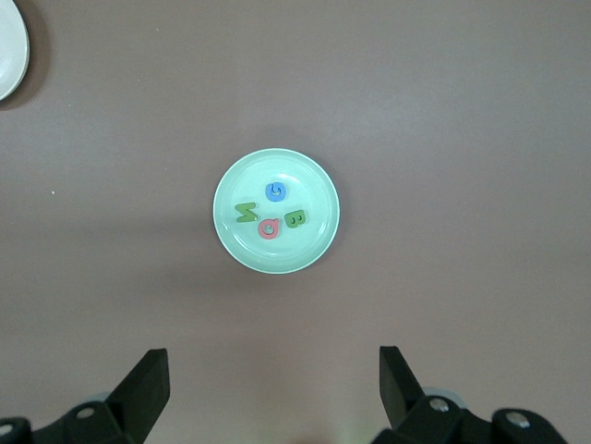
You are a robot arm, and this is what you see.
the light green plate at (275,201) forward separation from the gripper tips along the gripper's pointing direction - 426 millimeters
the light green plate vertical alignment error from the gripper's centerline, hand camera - Up by 47 millimeters
